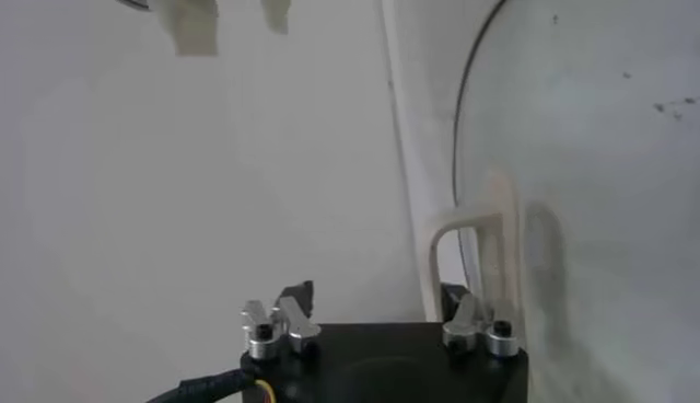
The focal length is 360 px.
How much distance separates the camera from pixel (x=380, y=112), in millimetres? No need to be exact.
Close to 554 mm.

Please tell me the depth of pixel (x=102, y=82) as seen from the camera. In millimetres, please. No need to be exact.
Pixel (x=102, y=82) sits about 522 mm away.

For this image, determine the depth of pixel (x=496, y=125). In millimetres, please. No need to be exact.
Roughly 221 mm from the viewpoint.

how far away is pixel (x=133, y=276) from the camera in this shot
In millimetres, please. No need to be exact.
Estimated at 601 mm.

the depth at pixel (x=586, y=49), in millimetres? No need to be exact.
It's 135 mm away.

depth of pixel (x=112, y=283)
In millimetres, please. No need to be exact.
It's about 602 mm away.

Estimate how far from the lens pixel (x=593, y=203) is. In millimetres, please. No need to be exact.
It's about 147 mm away.

Q: distance between pixel (x=586, y=49) and pixel (x=133, y=276), in millimetres? No need to be exact.
About 678 mm.

